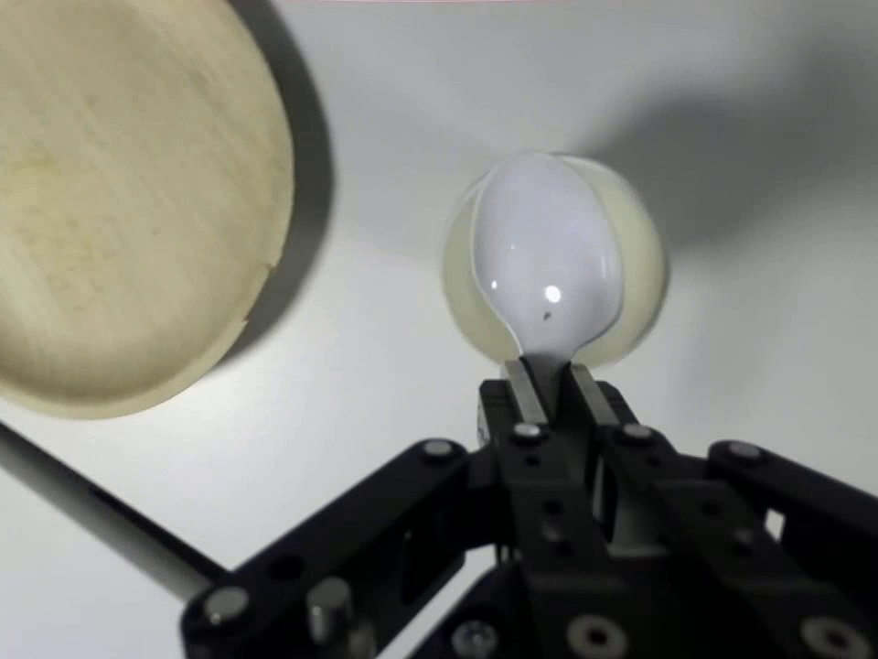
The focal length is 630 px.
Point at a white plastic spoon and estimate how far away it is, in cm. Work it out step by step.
Location: (546, 243)
Opposite edges: (491, 306), (613, 236)
Span in pixels = √((613 - 491)² + (306 - 236)²) = 141 px
Actual span ≈ 3.8 cm
Depth = focal length × actual span / span in pixels = 630 × 3.8 / 141 = 17.0 cm
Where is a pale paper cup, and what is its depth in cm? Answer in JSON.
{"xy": [644, 260], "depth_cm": 20.7}
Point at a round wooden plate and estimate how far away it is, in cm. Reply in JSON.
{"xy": [67, 183], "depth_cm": 32.9}
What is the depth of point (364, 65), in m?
0.29
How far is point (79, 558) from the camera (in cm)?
37.9
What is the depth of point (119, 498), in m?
0.38
